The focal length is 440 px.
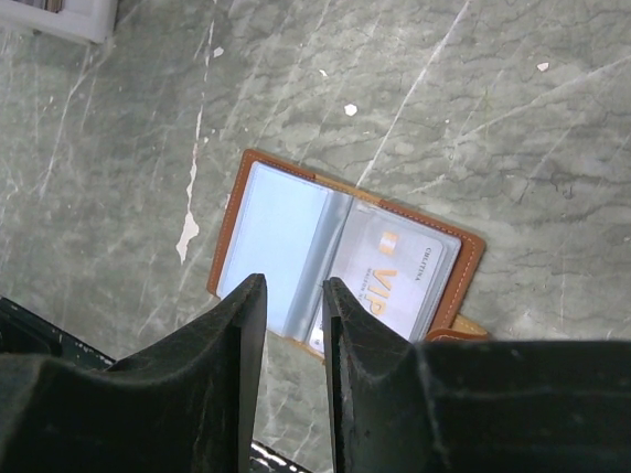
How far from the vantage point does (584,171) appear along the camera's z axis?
0.19 meters

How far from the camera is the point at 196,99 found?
305 mm

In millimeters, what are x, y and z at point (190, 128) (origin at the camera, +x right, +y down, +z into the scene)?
(-90, -78, 310)

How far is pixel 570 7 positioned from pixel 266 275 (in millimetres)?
207

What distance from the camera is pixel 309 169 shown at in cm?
26.2

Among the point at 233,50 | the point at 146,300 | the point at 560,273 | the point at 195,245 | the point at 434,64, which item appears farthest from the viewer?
the point at 146,300

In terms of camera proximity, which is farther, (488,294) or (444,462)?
(488,294)

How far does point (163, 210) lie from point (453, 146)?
215 millimetres

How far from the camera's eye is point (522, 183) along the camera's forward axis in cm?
20.5

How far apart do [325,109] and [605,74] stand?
13.8 centimetres

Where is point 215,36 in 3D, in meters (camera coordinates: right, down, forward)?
(-0.069, -0.137, 0.294)

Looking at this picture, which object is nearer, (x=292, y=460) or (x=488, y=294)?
(x=488, y=294)

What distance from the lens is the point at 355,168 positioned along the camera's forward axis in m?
0.25

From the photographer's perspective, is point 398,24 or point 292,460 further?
point 292,460

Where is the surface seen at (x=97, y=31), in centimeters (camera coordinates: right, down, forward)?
(-16.6, -15.6, 32.3)

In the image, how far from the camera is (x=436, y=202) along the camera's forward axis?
0.741 feet

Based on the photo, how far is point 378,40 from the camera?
0.24m

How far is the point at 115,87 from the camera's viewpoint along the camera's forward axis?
1.144ft

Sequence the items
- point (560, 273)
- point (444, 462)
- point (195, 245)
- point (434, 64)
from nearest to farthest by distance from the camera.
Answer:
point (444, 462) → point (560, 273) → point (434, 64) → point (195, 245)

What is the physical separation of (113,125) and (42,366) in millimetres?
364

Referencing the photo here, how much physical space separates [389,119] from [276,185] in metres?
0.08

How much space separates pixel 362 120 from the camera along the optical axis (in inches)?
9.61

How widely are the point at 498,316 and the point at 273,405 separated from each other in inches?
6.08
